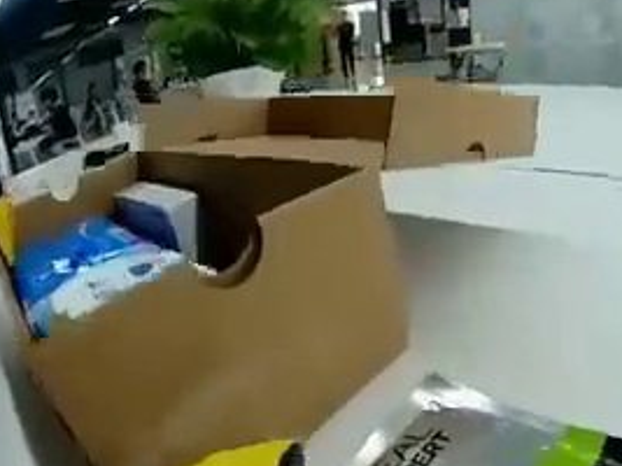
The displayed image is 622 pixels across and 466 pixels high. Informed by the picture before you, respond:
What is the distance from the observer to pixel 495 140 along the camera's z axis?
10.64 inches

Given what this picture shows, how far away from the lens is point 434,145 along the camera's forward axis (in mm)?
233

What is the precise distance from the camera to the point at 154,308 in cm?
14.8

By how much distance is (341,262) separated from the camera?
20.0 cm

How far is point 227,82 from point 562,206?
0.645 meters

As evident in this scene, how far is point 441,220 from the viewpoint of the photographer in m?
0.379

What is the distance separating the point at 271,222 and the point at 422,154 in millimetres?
93

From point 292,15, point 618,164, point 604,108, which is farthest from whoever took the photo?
point 292,15

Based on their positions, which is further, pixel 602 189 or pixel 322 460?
pixel 602 189

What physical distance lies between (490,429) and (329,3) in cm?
82.6

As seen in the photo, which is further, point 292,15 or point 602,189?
point 292,15

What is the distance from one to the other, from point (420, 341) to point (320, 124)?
26.3 cm

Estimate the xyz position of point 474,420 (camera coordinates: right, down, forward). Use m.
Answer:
(0.061, 0.076, 0.178)

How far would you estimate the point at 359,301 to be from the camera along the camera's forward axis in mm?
212

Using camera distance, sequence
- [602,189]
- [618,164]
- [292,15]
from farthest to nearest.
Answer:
[292,15] > [618,164] > [602,189]

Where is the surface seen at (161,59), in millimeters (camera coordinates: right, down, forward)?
(-301, -309, 855)

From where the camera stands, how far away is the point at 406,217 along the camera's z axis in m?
0.398

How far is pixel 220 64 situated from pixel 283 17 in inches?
5.26

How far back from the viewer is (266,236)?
174 millimetres

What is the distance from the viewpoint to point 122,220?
396 millimetres

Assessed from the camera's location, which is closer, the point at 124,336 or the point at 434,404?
the point at 124,336

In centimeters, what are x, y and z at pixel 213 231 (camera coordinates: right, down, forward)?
(-6.9, -0.1, 33.6)

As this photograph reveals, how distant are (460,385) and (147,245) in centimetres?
20.2
